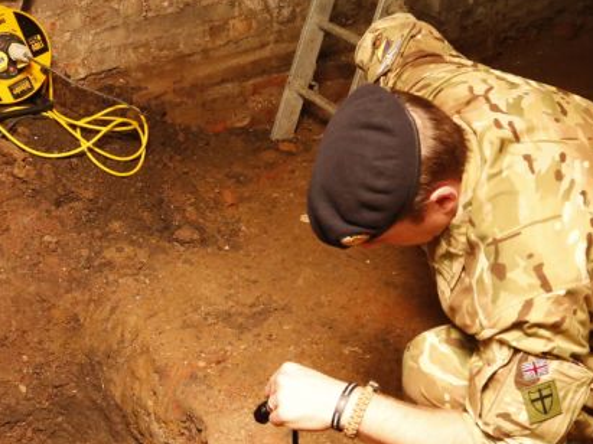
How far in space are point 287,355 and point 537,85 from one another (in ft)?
3.75

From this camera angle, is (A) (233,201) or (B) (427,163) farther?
(A) (233,201)

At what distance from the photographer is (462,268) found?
1.76m

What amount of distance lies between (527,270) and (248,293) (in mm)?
1419

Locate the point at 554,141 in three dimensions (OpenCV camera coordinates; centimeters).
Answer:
(51, -15, 178)

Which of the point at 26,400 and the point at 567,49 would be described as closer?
the point at 26,400

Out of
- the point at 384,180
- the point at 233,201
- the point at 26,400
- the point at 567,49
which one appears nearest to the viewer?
the point at 384,180

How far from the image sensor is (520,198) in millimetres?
1700

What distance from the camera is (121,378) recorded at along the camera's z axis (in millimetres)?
2732

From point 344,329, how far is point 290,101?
152 centimetres

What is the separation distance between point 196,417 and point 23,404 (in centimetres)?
62

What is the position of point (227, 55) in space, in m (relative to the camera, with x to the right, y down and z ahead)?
(-0.31, -0.73, 3.96)

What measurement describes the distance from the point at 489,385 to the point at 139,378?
1.38m

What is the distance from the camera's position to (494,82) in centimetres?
196

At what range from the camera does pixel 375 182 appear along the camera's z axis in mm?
1602

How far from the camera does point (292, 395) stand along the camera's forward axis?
173 centimetres

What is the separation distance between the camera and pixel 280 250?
10.5 feet

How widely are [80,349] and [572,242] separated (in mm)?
1734

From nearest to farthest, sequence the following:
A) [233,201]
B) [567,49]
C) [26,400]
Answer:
[26,400], [233,201], [567,49]

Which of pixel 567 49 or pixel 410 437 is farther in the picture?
pixel 567 49

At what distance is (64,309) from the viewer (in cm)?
289

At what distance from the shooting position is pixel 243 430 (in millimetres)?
2461

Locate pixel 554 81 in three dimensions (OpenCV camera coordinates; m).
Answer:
(1.37, -0.73, 4.77)
